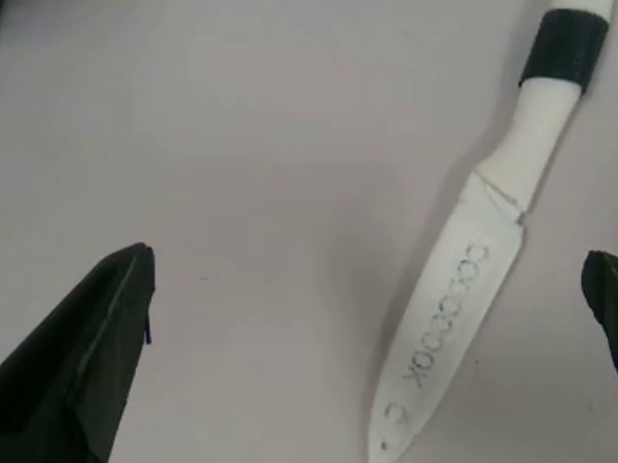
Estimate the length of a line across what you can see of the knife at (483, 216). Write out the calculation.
True size ~ 2.9 cm
Edge pixels: (456, 203), (522, 234)
Apparent size = sqrt((522 - 456)**2 + (234 - 203)**2) = 73 px
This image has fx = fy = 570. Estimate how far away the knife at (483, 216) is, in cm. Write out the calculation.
Distance from the camera = focal length * true size / apparent size = 570 * 2.9 / 73 = 22.6 cm
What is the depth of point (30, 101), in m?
0.261
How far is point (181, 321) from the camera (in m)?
0.243
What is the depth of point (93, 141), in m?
0.256
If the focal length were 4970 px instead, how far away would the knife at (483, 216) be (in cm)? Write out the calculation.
Distance from the camera = focal length * true size / apparent size = 4970 * 2.9 / 73 = 197.4 cm
